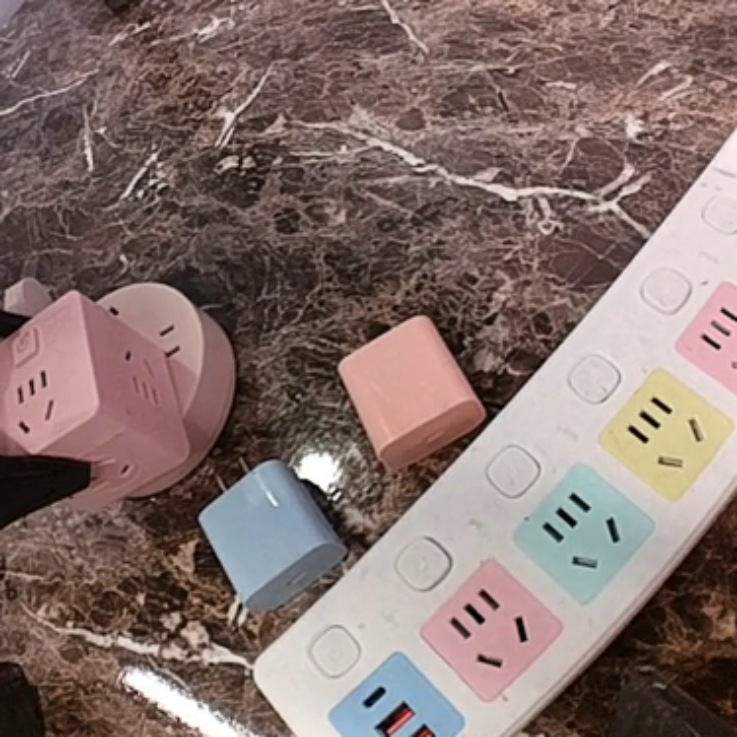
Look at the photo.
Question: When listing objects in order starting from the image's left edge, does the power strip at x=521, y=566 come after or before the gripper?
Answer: After.

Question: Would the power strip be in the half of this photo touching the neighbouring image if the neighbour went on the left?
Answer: No.

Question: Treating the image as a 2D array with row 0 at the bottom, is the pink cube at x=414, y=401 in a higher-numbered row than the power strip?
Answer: Yes.

